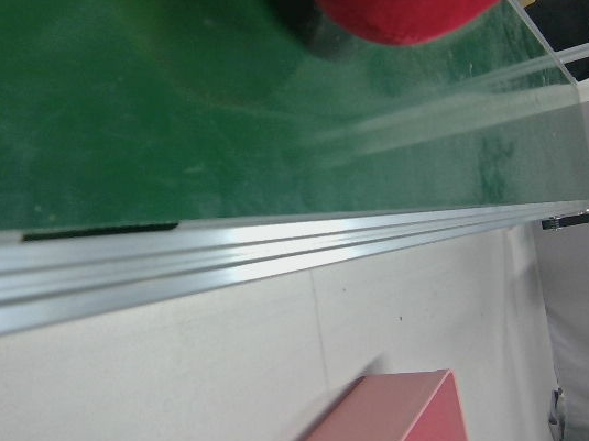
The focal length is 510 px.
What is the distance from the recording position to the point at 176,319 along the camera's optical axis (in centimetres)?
39.3

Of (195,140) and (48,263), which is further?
(195,140)

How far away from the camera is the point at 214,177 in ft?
0.518

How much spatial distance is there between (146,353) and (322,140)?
0.232m

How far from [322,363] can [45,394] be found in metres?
0.309

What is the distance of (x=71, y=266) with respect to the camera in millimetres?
118

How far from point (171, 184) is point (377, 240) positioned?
0.130m

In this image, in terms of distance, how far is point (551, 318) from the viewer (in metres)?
1.546

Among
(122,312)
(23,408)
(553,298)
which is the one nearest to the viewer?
(23,408)

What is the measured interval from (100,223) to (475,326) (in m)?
0.957

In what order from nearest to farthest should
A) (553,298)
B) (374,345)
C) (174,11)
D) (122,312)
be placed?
1. (174,11)
2. (122,312)
3. (374,345)
4. (553,298)

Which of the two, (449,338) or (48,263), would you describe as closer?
(48,263)

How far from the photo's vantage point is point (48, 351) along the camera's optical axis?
306 millimetres

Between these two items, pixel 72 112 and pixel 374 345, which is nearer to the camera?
pixel 72 112

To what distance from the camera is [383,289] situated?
0.691 meters

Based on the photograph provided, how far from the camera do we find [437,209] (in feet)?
1.058

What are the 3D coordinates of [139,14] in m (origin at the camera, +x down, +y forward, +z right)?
(-0.058, 0.142, -0.044)

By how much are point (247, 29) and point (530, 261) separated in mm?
1466

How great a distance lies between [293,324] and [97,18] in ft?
1.379

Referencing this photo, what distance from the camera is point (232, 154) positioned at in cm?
16.7

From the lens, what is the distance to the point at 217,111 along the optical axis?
163 mm

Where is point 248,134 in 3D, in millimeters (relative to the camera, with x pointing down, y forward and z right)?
(-30, 174, -16)

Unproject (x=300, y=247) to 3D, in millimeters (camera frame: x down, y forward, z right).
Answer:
(10, 193, 2)
